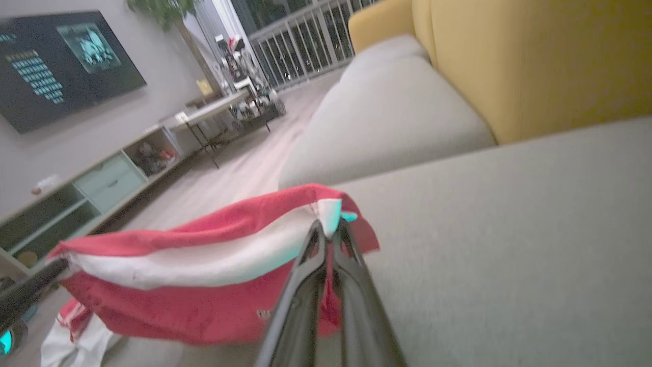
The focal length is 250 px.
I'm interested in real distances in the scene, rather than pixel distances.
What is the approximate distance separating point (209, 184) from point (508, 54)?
2.056 metres

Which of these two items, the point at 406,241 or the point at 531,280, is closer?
the point at 531,280

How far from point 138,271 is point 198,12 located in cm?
453.6

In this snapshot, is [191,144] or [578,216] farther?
[191,144]

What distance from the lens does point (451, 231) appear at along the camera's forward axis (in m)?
0.287

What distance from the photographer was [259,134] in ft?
9.277

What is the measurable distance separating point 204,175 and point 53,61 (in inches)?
56.98

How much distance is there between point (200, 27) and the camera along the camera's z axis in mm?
3499

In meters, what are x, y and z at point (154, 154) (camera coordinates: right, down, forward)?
(-1.728, -0.500, 2.489)

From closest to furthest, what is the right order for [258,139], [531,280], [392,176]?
1. [531,280]
2. [392,176]
3. [258,139]

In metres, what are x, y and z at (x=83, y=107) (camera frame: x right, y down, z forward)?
(-2.059, -0.818, 2.045)

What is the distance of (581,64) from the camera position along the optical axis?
40.0 cm

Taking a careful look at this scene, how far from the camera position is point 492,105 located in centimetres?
55.5

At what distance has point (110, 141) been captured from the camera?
2258 mm

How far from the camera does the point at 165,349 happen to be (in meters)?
0.312

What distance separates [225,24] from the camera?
11.736 ft

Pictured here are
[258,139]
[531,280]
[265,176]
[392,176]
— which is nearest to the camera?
[531,280]

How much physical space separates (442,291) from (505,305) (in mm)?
50

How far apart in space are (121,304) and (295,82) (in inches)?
171.66

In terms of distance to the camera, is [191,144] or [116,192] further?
[191,144]

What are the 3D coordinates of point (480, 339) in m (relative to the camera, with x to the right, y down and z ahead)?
(0.123, 0.108, 0.197)

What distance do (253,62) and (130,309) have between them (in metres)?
3.787

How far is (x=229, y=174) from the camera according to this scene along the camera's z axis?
6.734 ft
